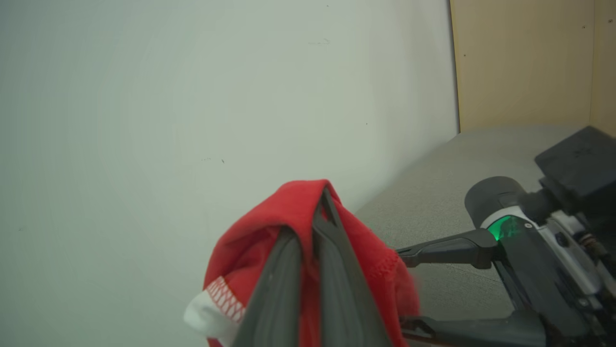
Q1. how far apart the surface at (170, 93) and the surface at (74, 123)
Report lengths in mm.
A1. 177 mm

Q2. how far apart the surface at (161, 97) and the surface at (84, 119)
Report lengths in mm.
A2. 141 mm

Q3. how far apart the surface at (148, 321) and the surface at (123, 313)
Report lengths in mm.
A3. 53 mm

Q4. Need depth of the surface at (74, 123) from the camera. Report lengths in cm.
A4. 39.3 cm

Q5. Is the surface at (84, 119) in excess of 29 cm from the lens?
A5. yes

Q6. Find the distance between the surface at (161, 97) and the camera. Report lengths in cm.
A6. 48.0 cm

